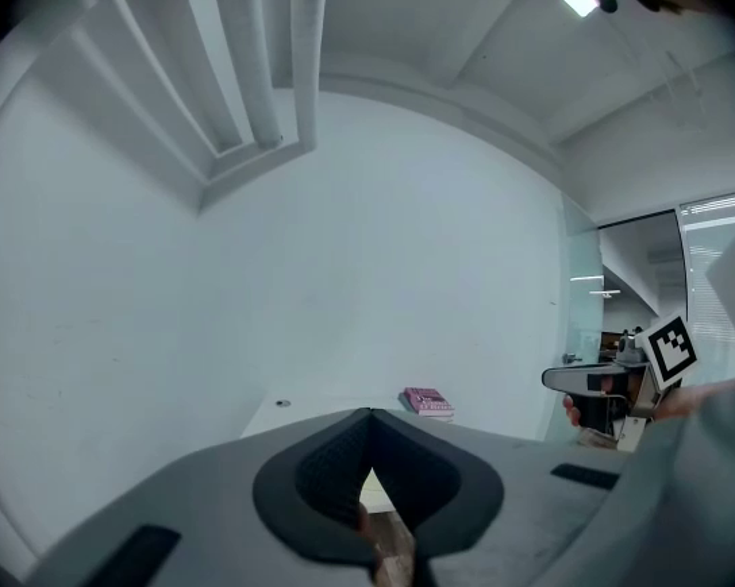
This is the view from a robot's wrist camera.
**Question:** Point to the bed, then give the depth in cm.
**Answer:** can't see any bed

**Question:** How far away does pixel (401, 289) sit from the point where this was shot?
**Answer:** 102.5 cm

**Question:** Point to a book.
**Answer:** (427, 401)

